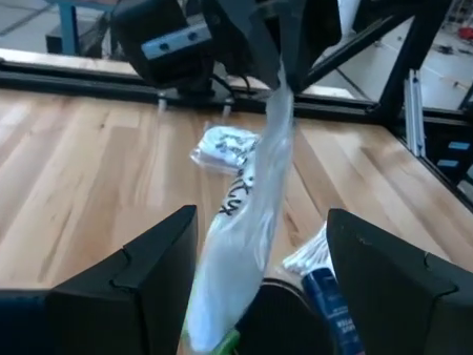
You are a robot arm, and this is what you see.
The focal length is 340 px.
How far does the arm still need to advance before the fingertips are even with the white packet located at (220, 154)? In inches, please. About 12.9 in along the axis.
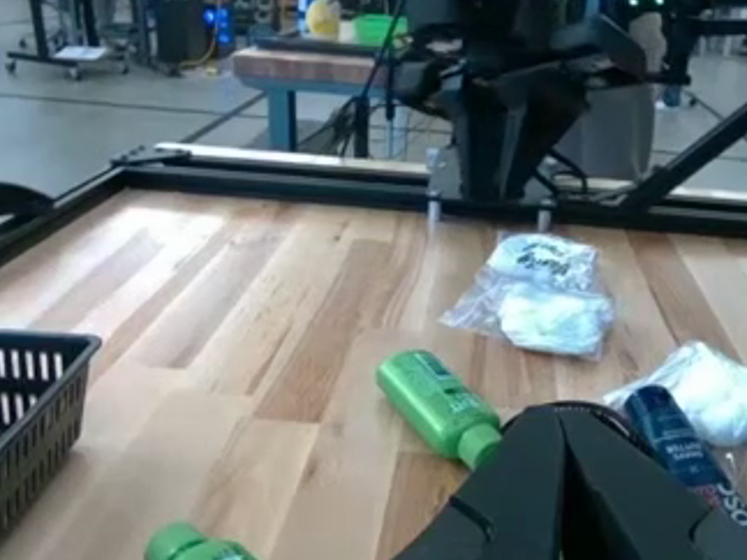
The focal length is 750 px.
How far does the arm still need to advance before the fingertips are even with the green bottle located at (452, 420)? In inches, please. About 9.7 in along the axis.
